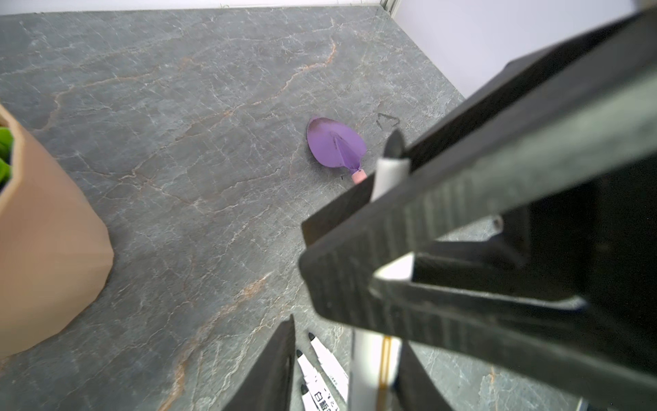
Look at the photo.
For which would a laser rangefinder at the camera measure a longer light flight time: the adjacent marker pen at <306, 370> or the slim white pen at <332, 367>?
the adjacent marker pen
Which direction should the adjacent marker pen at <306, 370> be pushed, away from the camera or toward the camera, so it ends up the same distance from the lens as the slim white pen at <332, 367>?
toward the camera
